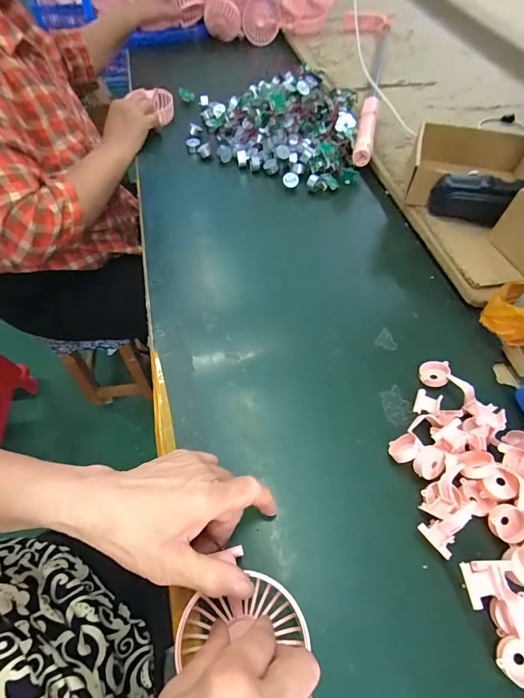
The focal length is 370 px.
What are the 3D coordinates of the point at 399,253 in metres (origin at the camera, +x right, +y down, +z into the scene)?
(0.186, -0.127, 0.521)

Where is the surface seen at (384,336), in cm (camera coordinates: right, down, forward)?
(14.1, -1.2, 43.5)

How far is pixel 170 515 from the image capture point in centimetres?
24.2

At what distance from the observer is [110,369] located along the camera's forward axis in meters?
1.191

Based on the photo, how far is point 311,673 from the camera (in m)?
0.211

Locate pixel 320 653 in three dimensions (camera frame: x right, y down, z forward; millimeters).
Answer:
(43, 224, 261)

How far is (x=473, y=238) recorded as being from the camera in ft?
1.615

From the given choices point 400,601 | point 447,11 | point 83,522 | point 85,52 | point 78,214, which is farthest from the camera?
point 447,11

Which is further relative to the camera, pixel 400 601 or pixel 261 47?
pixel 261 47

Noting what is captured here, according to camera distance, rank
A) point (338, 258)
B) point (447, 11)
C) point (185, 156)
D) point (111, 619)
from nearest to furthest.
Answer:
1. point (111, 619)
2. point (338, 258)
3. point (185, 156)
4. point (447, 11)

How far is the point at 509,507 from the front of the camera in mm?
302

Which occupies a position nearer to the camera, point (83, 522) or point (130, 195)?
point (83, 522)

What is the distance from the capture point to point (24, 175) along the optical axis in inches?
20.78

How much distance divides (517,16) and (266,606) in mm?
1628

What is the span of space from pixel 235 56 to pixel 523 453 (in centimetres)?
104.5

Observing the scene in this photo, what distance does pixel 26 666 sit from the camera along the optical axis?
0.236 m

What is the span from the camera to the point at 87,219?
2.138 ft

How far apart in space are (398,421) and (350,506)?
0.099 m

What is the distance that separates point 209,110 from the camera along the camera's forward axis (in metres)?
0.728

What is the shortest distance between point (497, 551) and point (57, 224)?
64.8cm

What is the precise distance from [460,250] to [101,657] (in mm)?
572

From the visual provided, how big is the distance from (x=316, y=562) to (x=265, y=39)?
1134 millimetres
